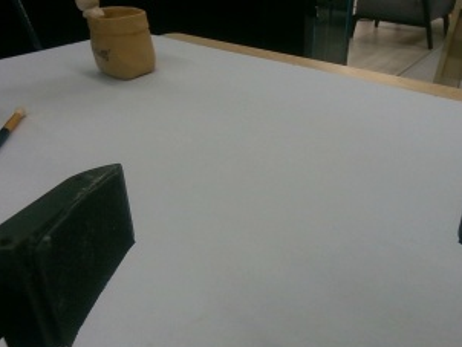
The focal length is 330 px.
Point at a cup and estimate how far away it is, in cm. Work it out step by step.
Location: (120, 34)
Opposite edges: (93, 48), (150, 36)
Size in pixels = sqrt((150 - 93)**2 + (48 - 36)**2) = 58 px
Physical size ~ 7.5 cm
Distance from the camera = focal length * physical size / size in pixels = 330 * 7.5 / 58 = 42.7 cm
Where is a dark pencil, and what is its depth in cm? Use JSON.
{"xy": [0, 136], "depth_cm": 31.1}
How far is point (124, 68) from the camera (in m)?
0.436
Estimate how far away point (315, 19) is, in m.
1.606
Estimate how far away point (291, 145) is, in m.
0.303
